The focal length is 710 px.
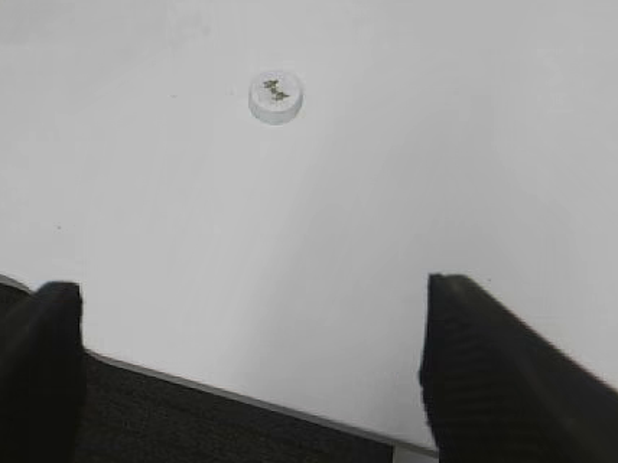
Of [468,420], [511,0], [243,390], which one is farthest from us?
[511,0]

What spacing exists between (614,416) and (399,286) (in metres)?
0.27

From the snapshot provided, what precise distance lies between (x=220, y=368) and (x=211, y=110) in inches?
5.65

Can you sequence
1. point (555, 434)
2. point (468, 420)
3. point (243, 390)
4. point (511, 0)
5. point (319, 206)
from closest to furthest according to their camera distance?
point (555, 434), point (468, 420), point (243, 390), point (319, 206), point (511, 0)

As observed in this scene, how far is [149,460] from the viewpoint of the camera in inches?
41.81

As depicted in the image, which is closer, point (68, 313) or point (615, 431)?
point (615, 431)

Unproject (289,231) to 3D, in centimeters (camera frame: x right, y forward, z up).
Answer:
(-1.0, 36.3, 0.0)

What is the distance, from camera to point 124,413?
108.5 centimetres

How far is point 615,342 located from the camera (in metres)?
0.35

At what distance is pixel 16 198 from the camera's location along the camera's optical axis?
36.1cm

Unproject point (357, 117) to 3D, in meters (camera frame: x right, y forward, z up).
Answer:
(0.027, 0.393, 0.064)

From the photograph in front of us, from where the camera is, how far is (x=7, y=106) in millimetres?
383

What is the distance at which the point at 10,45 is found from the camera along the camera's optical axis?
39.9 centimetres

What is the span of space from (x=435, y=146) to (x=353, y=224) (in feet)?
0.22

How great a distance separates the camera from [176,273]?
1.149ft

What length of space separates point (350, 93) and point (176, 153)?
0.341 ft

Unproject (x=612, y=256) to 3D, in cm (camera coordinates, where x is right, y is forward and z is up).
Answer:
(15.1, 36.8, -1.2)

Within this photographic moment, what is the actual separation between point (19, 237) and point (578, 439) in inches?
12.84

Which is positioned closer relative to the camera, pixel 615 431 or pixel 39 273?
pixel 615 431

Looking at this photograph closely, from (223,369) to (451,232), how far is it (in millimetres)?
134

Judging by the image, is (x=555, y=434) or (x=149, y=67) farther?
(x=149, y=67)

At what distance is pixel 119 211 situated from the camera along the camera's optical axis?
36.1cm

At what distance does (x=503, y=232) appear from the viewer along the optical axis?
0.37 m
